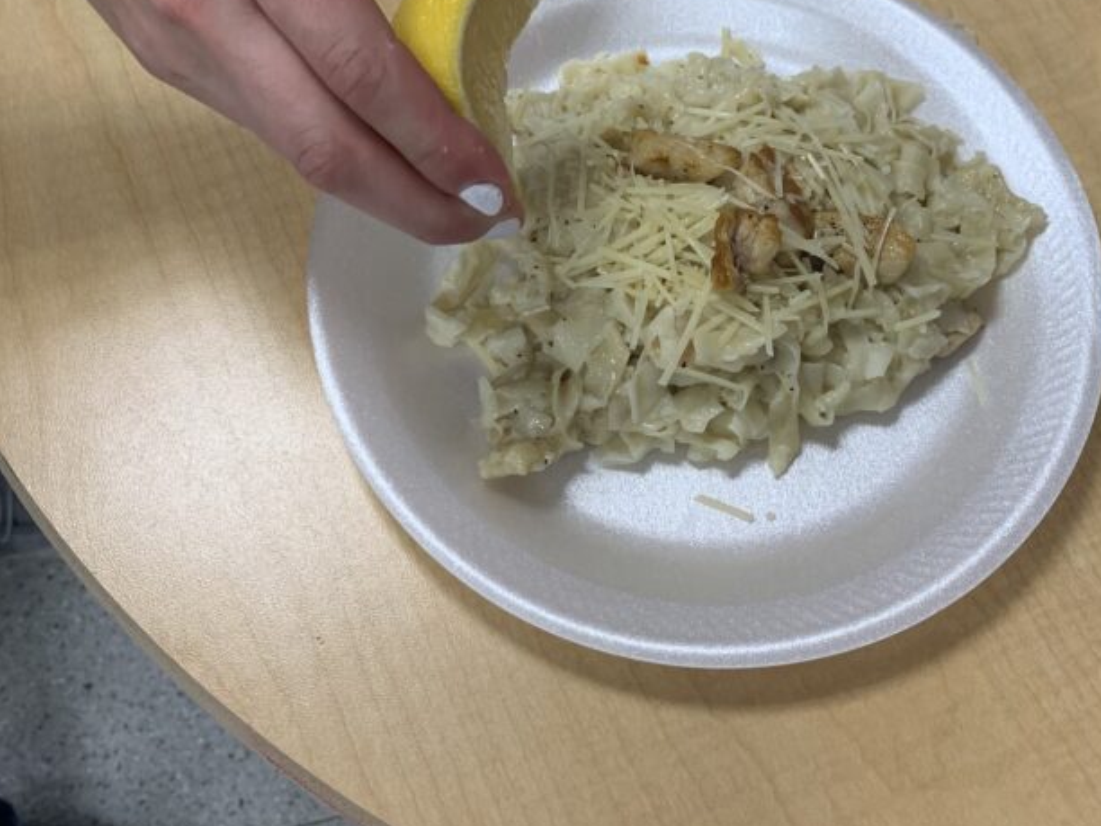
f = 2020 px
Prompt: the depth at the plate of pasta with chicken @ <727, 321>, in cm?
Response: 56.3 centimetres

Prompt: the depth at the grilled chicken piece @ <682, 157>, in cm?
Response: 58.4 centimetres

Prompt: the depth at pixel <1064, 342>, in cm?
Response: 56.8 centimetres

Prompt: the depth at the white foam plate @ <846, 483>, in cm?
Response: 56.7 centimetres

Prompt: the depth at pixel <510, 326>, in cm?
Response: 57.4 centimetres

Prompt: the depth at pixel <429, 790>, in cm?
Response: 50.9 centimetres

